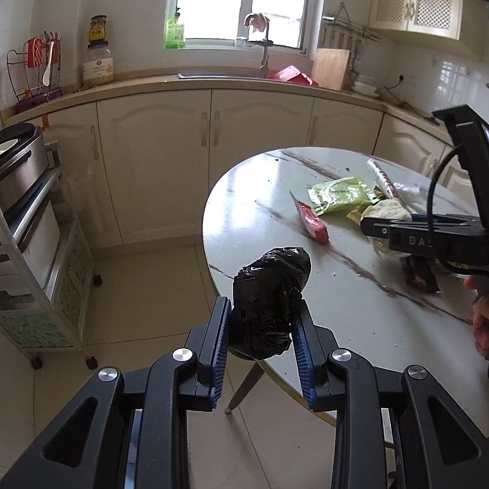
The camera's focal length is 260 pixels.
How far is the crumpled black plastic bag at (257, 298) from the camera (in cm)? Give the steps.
Physical span: about 3.0 cm
Endpoints: (232, 292), (298, 309)
Span in pixels = sqrt((298 - 232)^2 + (309 - 292)^2) = 68 px
Distance = focal length * physical span / span in pixels = 260 * 3.0 / 68 = 11.5 cm
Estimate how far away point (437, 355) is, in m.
0.184
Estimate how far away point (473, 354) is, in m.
0.183
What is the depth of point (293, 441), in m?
0.687
